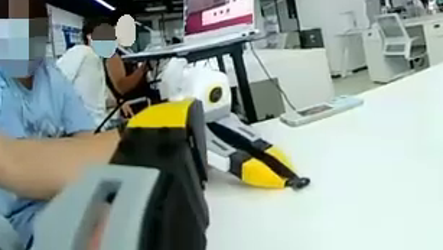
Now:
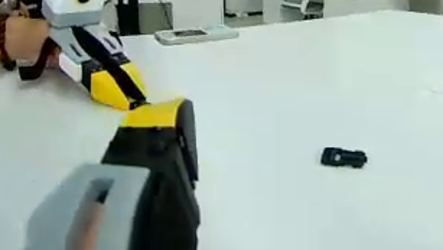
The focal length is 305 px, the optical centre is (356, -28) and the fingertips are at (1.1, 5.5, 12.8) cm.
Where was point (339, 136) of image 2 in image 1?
out of view
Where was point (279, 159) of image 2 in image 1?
out of view
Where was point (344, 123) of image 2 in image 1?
out of view
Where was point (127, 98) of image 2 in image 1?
[282, 179]
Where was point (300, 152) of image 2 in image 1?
out of view
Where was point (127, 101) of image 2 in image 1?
[283, 181]
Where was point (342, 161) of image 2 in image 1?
out of view
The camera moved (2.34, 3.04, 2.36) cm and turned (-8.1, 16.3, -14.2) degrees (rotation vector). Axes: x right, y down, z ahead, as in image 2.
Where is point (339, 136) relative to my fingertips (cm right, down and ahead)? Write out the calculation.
Match in image 1: out of view, so can't triangulate
Estimated depth ≈ 23.2 cm
Right of the camera ≈ -1.4 cm
Down from the camera ≈ 14.0 cm
Offset = (right, down, depth) - fingertips = (-1.4, 14.0, 23.2) - (1.1, 5.5, 12.8) = (-2.5, 8.5, 10.4) cm
Between the fingers? no
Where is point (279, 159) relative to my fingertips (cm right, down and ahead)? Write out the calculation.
Match in image 1: out of view, so can't triangulate
Estimated depth ≈ 18.9 cm
Right of the camera ≈ -5.7 cm
Down from the camera ≈ 13.9 cm
Offset = (right, down, depth) - fingertips = (-5.7, 13.9, 18.9) - (1.1, 5.5, 12.8) = (-6.8, 8.4, 6.1) cm
Between the fingers? no
